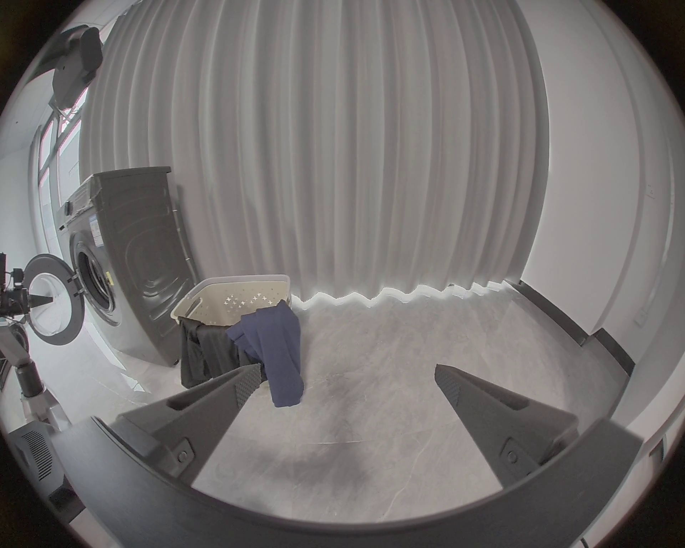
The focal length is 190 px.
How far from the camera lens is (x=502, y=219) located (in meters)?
0.954

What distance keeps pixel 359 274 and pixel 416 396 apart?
692 mm

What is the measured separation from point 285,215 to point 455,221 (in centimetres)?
93.4

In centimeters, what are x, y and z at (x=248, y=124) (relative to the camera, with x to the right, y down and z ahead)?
(-44.4, -69.8, 66.6)

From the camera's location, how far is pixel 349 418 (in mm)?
526

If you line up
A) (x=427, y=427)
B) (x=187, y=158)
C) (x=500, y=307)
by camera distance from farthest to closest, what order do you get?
1. (x=500, y=307)
2. (x=187, y=158)
3. (x=427, y=427)

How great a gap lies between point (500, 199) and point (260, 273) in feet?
5.135

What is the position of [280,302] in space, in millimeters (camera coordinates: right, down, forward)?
(-170, 79, 492)

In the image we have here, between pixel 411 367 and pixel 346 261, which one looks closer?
pixel 411 367

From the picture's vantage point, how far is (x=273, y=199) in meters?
0.869

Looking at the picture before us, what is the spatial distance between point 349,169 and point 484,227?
871 millimetres

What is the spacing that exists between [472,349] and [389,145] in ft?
3.421

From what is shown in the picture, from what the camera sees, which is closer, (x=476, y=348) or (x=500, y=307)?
(x=476, y=348)

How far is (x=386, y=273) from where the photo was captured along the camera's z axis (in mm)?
1092

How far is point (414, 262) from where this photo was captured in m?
1.036

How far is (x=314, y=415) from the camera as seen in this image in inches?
21.06

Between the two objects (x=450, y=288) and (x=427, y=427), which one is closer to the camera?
(x=427, y=427)

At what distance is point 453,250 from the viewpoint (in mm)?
1014

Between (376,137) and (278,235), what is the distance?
690mm

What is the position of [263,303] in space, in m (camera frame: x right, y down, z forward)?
(-0.327, 0.122, 0.724)

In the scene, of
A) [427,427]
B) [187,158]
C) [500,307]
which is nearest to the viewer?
[427,427]

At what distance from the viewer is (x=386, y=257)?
1.028 m

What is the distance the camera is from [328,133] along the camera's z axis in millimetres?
738
